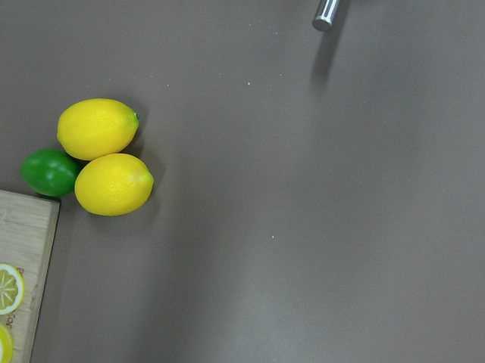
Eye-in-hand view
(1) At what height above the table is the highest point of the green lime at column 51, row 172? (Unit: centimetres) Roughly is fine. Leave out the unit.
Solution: 5
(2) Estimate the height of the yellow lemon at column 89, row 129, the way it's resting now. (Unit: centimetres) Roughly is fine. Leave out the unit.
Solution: 6
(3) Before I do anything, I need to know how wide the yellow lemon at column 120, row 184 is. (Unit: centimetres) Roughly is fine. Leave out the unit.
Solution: 8
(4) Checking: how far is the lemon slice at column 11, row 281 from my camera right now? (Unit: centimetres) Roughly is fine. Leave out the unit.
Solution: 41
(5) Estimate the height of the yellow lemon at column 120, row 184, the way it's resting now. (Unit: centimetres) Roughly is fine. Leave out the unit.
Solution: 6
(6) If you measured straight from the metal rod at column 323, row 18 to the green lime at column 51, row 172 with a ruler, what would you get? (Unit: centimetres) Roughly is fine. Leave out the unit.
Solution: 33
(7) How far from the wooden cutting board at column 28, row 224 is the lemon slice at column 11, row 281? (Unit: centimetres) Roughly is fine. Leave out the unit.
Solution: 7
